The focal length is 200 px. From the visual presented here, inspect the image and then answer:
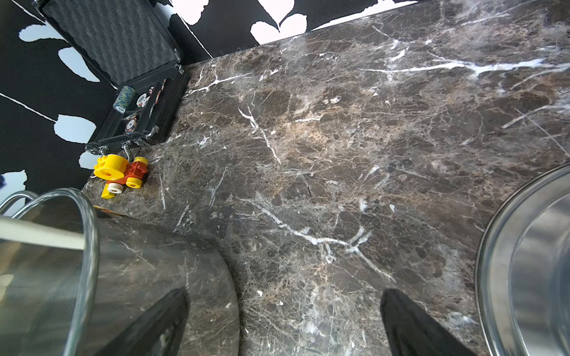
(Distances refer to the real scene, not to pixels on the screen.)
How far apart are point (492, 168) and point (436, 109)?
87mm

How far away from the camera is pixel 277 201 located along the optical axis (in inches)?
11.19

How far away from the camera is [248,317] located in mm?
240

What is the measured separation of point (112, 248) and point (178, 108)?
431 mm

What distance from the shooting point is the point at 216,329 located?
21.0 centimetres

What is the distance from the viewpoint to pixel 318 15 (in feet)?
1.345

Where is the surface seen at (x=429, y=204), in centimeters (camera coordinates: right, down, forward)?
(15.5, 2.2, 21.0)

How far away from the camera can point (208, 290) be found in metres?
0.221

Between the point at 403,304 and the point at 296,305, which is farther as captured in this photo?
the point at 296,305

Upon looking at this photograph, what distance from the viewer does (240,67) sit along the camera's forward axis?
456 mm

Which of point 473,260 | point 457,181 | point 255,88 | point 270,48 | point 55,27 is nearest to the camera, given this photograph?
point 473,260

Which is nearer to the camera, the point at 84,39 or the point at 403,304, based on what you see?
the point at 403,304

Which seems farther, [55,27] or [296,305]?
[55,27]

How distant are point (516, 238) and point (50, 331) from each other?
477 mm

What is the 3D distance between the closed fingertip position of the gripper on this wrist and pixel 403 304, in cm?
5.0

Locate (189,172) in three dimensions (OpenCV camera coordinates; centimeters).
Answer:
(-18.0, -1.9, 38.7)

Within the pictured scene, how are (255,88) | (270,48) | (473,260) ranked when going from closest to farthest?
(473,260) < (255,88) < (270,48)

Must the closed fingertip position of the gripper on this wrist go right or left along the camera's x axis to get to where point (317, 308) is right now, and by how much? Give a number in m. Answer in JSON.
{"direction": "right", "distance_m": 0.037}

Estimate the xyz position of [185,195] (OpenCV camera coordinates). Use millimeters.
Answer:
(-178, 22, 366)

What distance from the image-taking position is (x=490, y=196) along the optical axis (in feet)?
0.631

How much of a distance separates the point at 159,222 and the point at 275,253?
0.242 meters

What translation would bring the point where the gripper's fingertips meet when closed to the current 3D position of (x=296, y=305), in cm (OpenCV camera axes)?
(1.5, 7.8, 12.9)

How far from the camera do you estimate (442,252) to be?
191 mm

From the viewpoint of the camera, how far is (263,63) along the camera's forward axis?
1.400ft

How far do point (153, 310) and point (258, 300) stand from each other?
18.9 cm

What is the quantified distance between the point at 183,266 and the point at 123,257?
6.4 centimetres

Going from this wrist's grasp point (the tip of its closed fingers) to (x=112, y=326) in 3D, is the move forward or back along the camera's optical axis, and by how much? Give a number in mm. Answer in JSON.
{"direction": "forward", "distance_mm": 33}
